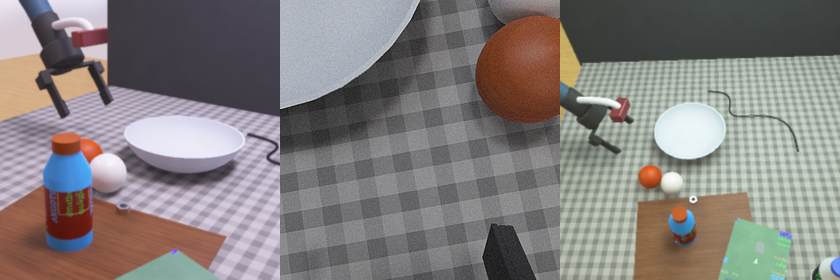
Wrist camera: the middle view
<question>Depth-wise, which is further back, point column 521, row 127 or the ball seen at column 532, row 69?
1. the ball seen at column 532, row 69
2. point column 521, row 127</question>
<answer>2.</answer>
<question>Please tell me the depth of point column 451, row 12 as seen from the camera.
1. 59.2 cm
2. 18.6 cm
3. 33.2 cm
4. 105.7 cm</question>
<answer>2.</answer>
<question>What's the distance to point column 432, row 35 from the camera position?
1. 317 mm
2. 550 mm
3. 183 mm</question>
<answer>3.</answer>
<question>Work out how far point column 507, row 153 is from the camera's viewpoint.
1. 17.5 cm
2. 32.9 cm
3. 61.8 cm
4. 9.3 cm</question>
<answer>1.</answer>
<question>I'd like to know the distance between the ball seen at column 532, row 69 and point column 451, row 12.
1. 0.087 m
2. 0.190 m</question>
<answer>1.</answer>
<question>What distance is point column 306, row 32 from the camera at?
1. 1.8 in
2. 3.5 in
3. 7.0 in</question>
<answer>3.</answer>
